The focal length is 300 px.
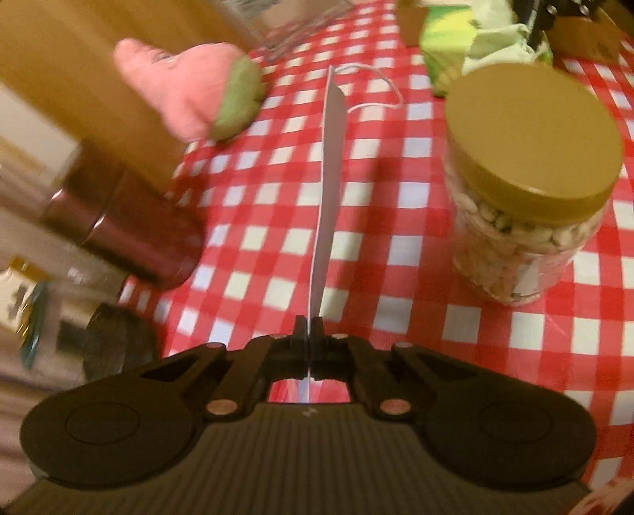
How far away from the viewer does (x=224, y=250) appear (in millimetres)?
334

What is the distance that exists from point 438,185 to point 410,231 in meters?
0.051

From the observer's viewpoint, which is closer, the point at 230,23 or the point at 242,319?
the point at 242,319

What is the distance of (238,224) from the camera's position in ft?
1.117

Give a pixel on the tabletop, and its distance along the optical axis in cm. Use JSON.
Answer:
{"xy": [396, 254], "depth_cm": 24.3}

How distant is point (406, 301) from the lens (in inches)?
8.81

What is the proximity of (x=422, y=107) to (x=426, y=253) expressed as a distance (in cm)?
17.3

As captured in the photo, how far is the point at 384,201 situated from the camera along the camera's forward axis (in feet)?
0.873

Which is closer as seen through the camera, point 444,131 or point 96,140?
point 444,131

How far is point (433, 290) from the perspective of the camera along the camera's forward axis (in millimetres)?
217

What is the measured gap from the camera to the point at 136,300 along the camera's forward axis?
37.8 centimetres

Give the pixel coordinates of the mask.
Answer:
(331, 166)

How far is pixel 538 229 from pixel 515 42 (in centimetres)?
16.5

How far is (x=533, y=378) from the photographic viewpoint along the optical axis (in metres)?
0.151

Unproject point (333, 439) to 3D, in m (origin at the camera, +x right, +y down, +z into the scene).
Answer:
(0.005, 0.036, 0.048)

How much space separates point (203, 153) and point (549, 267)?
0.467 metres

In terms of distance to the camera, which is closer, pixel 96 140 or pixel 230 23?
pixel 96 140

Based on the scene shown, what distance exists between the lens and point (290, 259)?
28.8cm

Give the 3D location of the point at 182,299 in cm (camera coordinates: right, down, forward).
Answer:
(-15.6, 5.9, 33.5)
